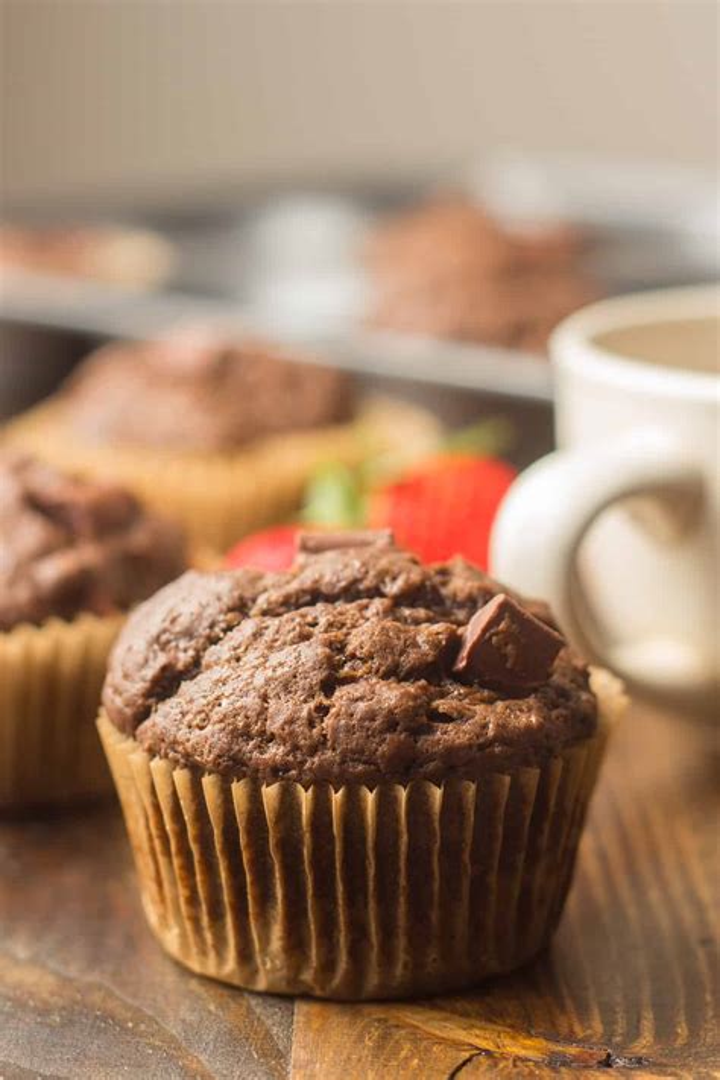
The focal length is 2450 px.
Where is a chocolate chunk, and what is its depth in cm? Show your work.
Position in the image: (508, 646)
Opposite edges: (462, 641), (558, 652)
Size in pixels = sqrt((558 - 462)**2 + (652 - 641)**2) = 97 px
Physical size ~ 1.3 cm
Distance from the camera = focal length * physical size / size in pixels = 2450 * 1.3 / 97 = 32.8 cm
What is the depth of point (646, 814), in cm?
39.8
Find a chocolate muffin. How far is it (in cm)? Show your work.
Position in the image: (351, 770)
Opposite edges: (101, 729), (584, 807)
Size in pixels = sqrt((584 - 101)**2 + (807 - 729)**2) = 489 px
Physical size ~ 6.7 cm
Distance from the camera = focal length * physical size / size in pixels = 2450 * 6.7 / 489 = 33.6 cm
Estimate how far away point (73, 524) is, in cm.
40.7
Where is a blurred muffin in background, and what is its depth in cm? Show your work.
Position in the image: (476, 277)
Opposite edges: (366, 265), (594, 286)
Size in pixels = sqrt((594 - 366)**2 + (286 - 265)**2) = 229 px
Physical size ~ 5.8 cm
Distance from the camera = focal length * physical size / size in pixels = 2450 * 5.8 / 229 = 62.1 cm
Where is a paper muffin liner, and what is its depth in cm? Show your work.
Position in the image: (354, 869)
Opposite edges: (140, 878), (573, 865)
Size in pixels = sqrt((573 - 140)**2 + (878 - 865)**2) = 433 px
Physical size ~ 5.9 cm
Distance from the camera = focal length * physical size / size in pixels = 2450 * 5.9 / 433 = 33.4 cm
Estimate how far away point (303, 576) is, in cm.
34.7
